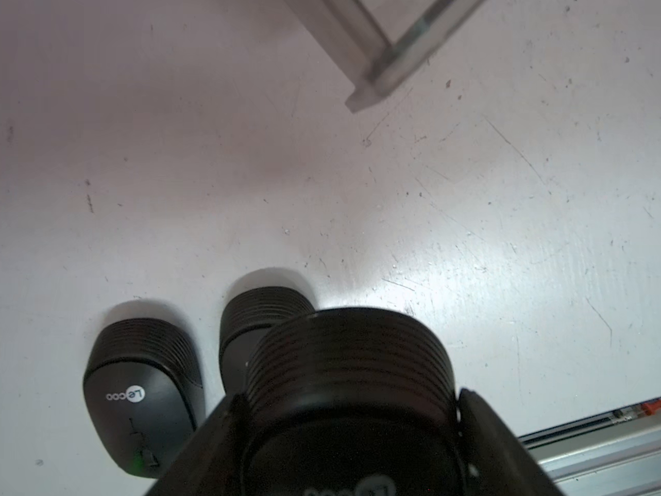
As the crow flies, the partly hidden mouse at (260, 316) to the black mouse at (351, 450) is 0.121m.
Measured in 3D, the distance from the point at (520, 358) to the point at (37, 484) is 0.330m.
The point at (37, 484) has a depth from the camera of 0.255m.
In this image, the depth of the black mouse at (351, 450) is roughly 0.082m.
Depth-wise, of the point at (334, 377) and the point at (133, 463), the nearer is the point at (334, 377).
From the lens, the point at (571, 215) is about 0.202m away.
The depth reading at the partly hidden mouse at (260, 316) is 0.195m.
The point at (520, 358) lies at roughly 0.224m from the camera.
